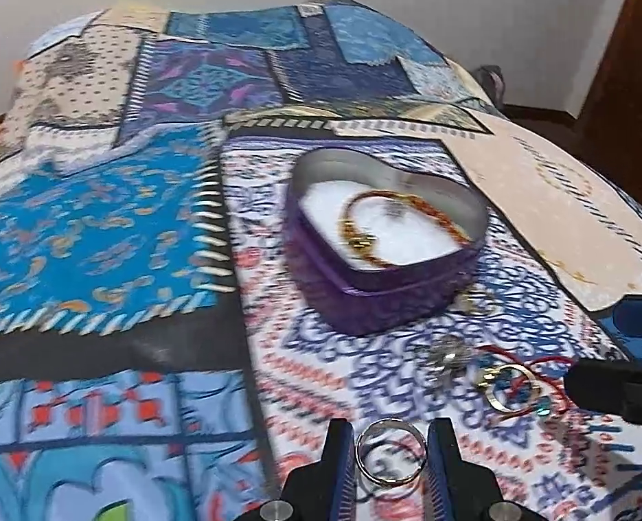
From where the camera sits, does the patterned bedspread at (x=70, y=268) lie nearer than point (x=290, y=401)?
no
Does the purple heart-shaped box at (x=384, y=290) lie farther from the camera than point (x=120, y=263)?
no
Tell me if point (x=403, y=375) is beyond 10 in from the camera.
no
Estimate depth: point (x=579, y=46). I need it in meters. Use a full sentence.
Point (x=579, y=46) has a depth from the camera of 1.652 m.
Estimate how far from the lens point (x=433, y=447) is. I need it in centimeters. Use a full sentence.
In this image, the depth of point (x=433, y=447) is roughly 10.0 cm.
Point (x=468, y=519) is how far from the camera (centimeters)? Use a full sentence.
The camera sees point (x=468, y=519) at a depth of 6.8 cm.
